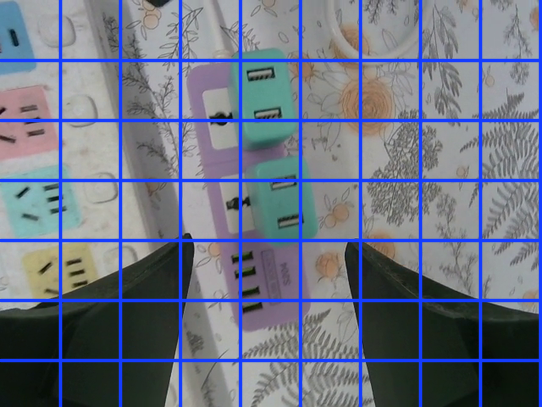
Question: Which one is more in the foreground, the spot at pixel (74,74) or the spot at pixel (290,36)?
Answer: the spot at pixel (74,74)

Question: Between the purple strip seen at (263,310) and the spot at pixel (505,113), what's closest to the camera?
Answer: the purple strip seen at (263,310)

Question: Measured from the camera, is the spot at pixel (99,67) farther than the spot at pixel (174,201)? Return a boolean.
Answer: false

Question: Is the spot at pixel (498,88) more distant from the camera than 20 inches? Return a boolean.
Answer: false

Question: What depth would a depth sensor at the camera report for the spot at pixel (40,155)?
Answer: about 6.8 inches

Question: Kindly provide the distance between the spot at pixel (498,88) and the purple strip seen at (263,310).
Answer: about 9.6 inches

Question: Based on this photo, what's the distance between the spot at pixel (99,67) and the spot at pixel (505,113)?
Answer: about 11.4 inches

